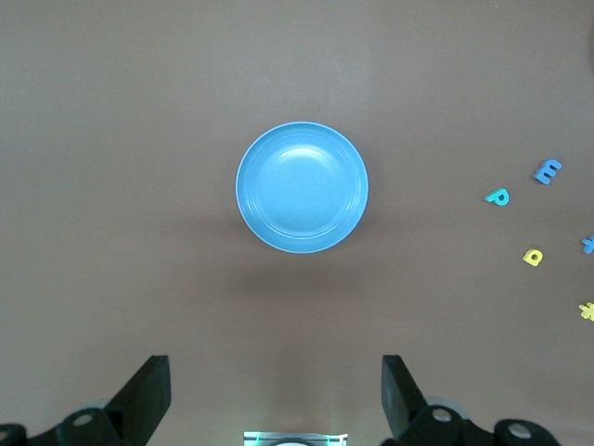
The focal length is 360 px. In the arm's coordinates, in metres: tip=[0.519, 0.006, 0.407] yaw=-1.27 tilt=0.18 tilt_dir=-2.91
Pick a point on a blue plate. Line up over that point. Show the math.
Blue plate: at (302, 186)
Going straight down, the gripper lands at: (296, 196)
Offset right in the image: about 0.010 m
Offset up in the image: about 0.016 m
Image right, in the arm's axes = (cos(yaw), sin(yaw)) = (cos(-1.27), sin(-1.27)) = (0.296, -0.955)
Image up, in the arm's axes = (-sin(yaw), cos(yaw)) = (0.955, 0.296)
Move = offset right * image right + offset up * image up = 0.010 * (0.296, -0.955) + 0.016 * (0.955, 0.296) = (0.018, -0.005) m
New position = tip + move = (0.519, 0.006) + (0.018, -0.005) = (0.537, 0.001) m
Distance to move = sqrt(0.018^2 + (-0.005)^2) = 0.019 m
Lined up to begin with (within 0.02 m)? 0.019 < 0.02, so yes
